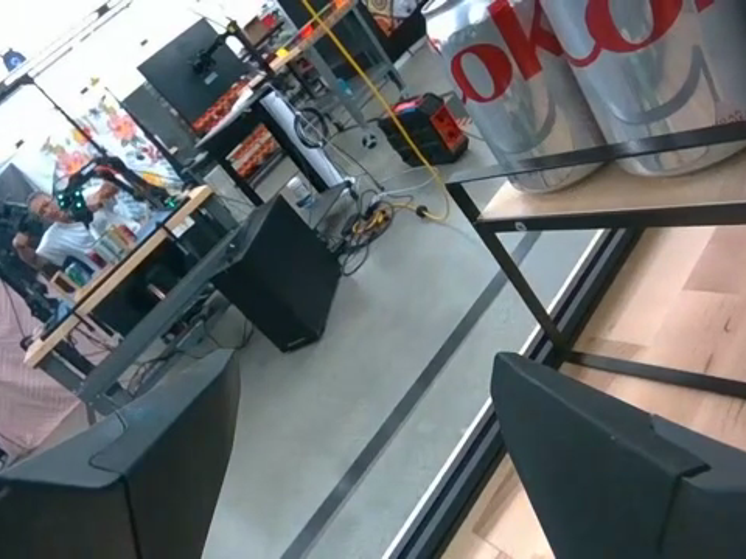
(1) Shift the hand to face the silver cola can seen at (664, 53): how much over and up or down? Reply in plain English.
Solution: You'd go 125 mm to the right and 74 mm up.
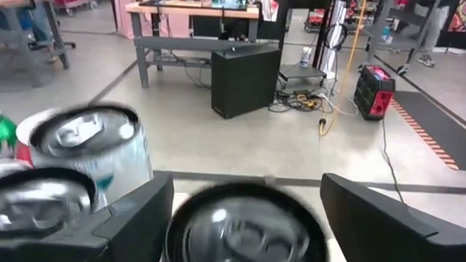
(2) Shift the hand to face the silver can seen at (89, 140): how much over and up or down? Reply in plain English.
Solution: You'd go 84 mm to the left and 8 mm up.
